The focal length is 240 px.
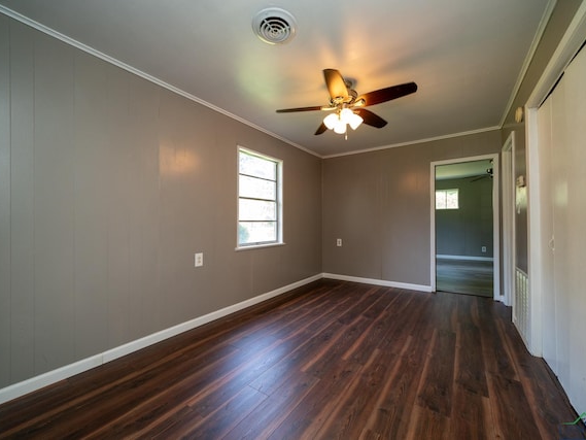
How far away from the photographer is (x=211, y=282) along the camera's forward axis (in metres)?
2.94

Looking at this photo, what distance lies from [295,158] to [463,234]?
21.1ft

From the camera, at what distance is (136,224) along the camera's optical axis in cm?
229

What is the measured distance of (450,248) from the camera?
7725mm

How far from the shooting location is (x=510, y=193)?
122 inches

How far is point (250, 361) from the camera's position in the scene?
6.89 feet

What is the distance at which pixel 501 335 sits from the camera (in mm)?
2453

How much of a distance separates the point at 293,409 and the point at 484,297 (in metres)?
3.67

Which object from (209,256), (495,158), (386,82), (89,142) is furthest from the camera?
(495,158)

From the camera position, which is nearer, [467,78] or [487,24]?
[487,24]

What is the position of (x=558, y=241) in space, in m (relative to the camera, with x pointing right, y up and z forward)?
(1.92, -0.16, 1.68)

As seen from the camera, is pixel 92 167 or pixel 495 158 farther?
pixel 495 158

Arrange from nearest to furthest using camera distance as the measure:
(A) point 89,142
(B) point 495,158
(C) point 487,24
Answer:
(C) point 487,24
(A) point 89,142
(B) point 495,158

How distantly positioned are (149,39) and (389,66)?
1.98 metres

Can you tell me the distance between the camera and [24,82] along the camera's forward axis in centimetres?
172

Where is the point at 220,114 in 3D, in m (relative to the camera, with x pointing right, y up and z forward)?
(-0.89, 1.32, 3.05)

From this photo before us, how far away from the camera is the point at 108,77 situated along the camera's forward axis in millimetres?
2119

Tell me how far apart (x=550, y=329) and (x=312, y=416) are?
6.62 feet

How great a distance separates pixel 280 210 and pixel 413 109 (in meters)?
2.36

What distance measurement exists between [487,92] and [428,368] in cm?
283

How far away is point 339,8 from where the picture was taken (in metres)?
1.57

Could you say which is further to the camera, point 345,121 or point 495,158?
point 495,158

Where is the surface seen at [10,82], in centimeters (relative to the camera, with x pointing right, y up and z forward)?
(-188, 92, 167)
